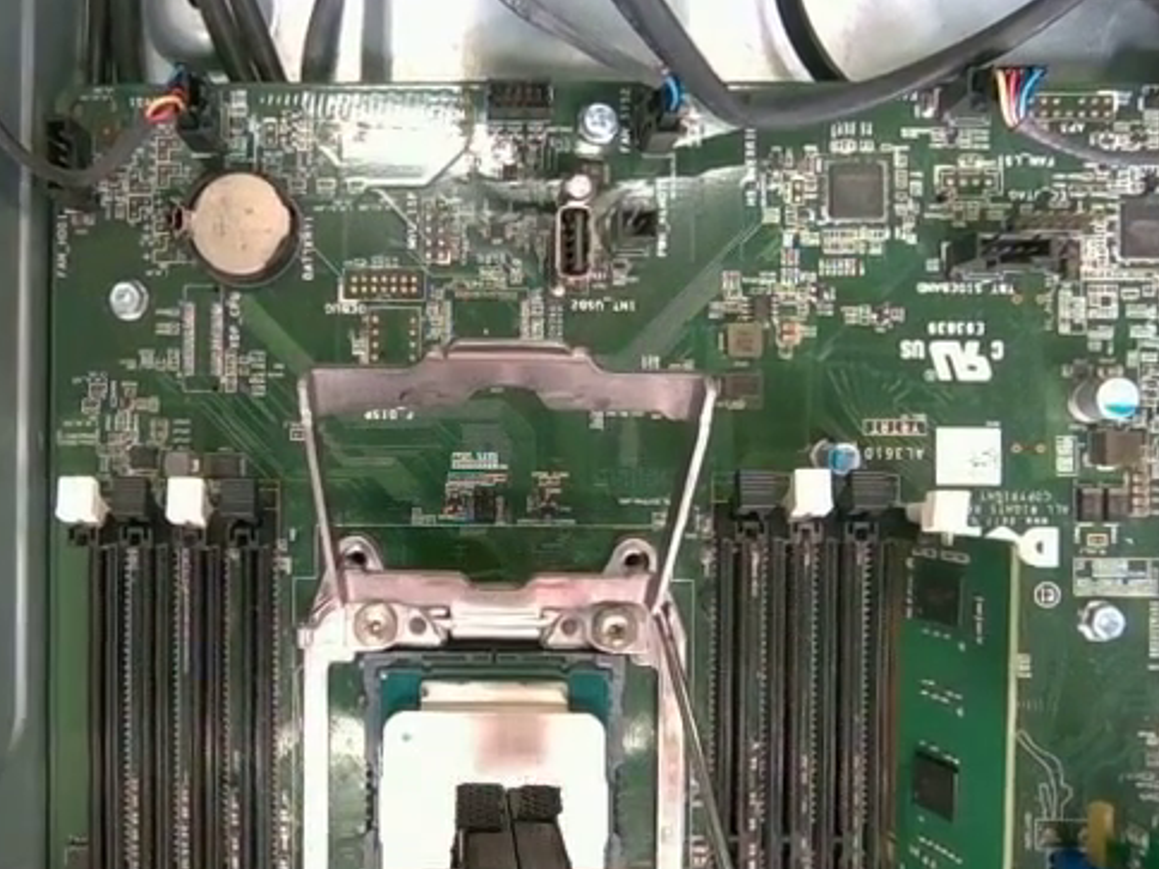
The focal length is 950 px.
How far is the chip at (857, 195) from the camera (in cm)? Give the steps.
Actual span ≈ 1.2 cm
Edges: (857, 161), (857, 221)
Apparent span = 221 − 161 = 60 px
Distance from the camera = focal length × actual span ÷ apparent span = 950 × 1.2 ÷ 60 = 19.0 cm
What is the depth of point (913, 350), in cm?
18.9
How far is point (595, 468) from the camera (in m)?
0.190
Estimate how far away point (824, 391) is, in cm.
18.9
